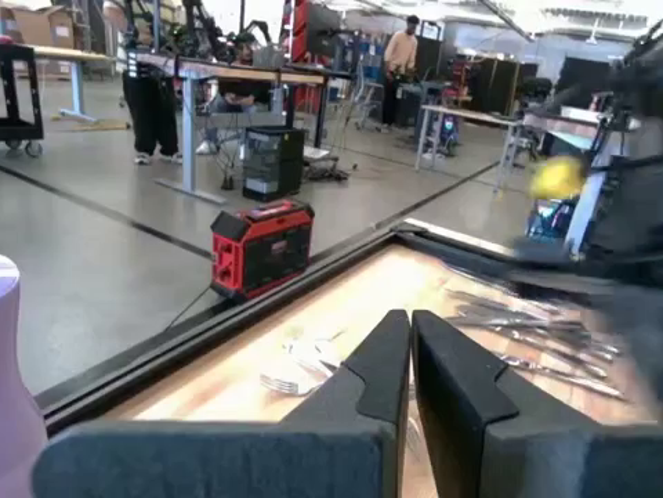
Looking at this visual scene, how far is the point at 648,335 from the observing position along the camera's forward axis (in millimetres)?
221

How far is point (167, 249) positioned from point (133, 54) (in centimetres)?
185.3

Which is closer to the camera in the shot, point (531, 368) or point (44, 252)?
point (531, 368)

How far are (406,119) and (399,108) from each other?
0.527ft

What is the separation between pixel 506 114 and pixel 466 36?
987 mm

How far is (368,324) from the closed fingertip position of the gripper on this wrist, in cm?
49.5

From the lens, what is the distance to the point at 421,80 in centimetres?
503.7

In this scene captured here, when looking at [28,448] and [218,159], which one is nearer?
[28,448]

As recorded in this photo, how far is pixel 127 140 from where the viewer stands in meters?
5.043

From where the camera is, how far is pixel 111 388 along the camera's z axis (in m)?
0.431

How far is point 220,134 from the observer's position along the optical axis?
3995 millimetres

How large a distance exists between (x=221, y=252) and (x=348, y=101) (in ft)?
12.471

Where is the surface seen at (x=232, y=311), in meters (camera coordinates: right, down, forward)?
(-0.121, 0.078, 0.568)

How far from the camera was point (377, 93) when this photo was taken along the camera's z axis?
5.369 m

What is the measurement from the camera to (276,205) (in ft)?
7.483

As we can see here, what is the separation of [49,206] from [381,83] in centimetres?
358.4

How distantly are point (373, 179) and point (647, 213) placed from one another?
4.219m

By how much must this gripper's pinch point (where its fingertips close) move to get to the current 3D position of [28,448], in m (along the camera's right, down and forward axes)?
(-0.176, 0.083, 0.135)

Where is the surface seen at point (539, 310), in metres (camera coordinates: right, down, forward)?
(0.326, 0.096, 0.672)

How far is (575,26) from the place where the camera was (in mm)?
4561

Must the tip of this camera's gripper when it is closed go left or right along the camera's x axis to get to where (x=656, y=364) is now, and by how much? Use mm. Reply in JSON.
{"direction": "right", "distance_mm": 150}

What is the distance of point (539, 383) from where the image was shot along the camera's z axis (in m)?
0.505

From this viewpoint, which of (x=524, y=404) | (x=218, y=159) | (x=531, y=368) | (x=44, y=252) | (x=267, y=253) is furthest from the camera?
(x=218, y=159)

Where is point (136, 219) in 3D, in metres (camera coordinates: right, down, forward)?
(-1.264, -0.193, 3.036)

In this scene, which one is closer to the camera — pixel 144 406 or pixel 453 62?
pixel 144 406

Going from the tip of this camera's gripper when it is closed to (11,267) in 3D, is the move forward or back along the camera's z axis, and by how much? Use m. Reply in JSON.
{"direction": "forward", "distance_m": 0.120}

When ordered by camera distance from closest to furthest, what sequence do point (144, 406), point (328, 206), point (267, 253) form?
point (144, 406)
point (267, 253)
point (328, 206)
